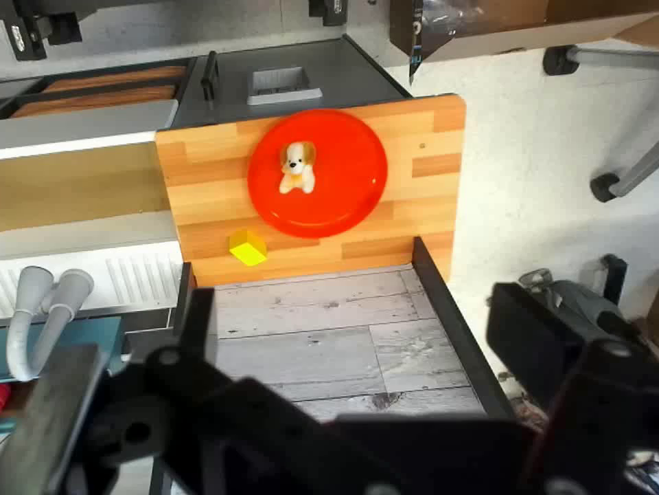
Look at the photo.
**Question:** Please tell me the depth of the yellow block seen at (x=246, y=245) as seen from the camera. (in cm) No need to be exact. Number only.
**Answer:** 70

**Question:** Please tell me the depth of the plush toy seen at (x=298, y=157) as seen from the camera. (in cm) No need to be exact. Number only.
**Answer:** 60

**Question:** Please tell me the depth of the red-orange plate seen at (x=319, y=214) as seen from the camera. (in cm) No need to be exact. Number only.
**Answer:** 68

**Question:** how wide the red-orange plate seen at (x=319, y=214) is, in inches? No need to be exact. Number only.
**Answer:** 7

